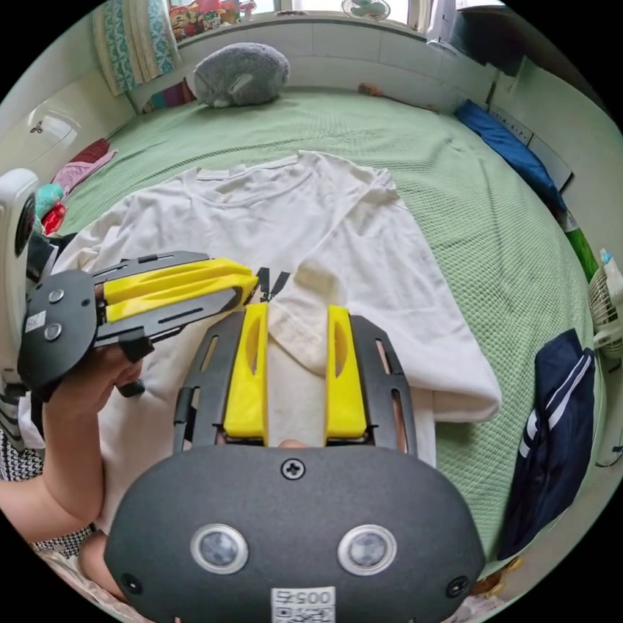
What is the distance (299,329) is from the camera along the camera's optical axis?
0.593ft

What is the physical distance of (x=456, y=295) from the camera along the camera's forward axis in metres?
0.192

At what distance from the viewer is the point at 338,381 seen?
75mm

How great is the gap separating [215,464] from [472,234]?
1.163 ft

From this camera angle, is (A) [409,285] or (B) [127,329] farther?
(A) [409,285]

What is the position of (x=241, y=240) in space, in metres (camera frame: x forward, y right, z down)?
(0.224, -0.081, -0.084)

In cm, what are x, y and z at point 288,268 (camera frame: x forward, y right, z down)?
(20.8, -2.4, -4.5)

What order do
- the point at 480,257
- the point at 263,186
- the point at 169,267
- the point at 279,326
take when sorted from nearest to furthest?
the point at 169,267, the point at 279,326, the point at 480,257, the point at 263,186

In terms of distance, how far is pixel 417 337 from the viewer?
17.2 cm

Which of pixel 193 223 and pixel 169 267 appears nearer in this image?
pixel 169 267

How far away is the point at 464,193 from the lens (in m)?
0.280

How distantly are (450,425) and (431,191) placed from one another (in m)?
0.330

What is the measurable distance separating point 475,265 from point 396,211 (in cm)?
12.4

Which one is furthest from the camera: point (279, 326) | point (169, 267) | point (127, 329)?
point (279, 326)

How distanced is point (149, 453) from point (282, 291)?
0.685 feet

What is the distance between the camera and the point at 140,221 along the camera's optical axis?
22.5cm

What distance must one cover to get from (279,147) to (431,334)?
0.420 m

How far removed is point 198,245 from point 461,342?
29.8 cm

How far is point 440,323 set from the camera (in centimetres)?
17.7

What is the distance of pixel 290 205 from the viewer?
0.806 feet

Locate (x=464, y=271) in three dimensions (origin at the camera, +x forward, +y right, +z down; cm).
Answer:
(20.5, 18.4, -4.8)

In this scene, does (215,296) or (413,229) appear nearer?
(215,296)

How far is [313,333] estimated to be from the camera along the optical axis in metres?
0.179
